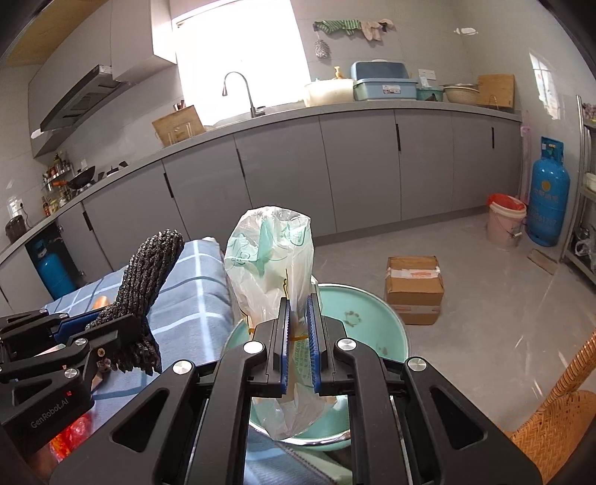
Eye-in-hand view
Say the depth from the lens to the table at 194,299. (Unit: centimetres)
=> 33.7 centimetres
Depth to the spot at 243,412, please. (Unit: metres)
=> 0.052 metres
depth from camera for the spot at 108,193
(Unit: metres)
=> 1.073 metres
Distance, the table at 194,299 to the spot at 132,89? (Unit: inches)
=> 77.8 inches
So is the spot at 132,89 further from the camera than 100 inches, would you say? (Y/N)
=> N
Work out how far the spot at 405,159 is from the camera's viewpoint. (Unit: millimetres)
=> 1080 millimetres
